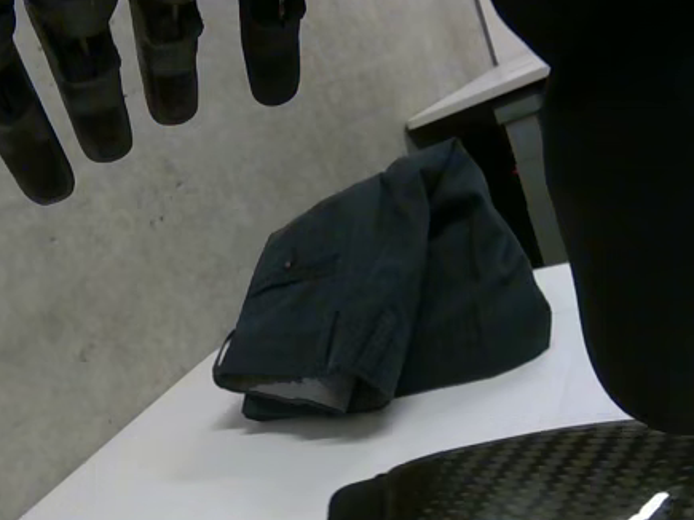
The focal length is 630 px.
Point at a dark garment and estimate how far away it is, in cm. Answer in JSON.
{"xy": [386, 297], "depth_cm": 50.0}
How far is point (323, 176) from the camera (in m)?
1.300
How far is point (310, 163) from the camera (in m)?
1.267
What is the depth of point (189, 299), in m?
0.937
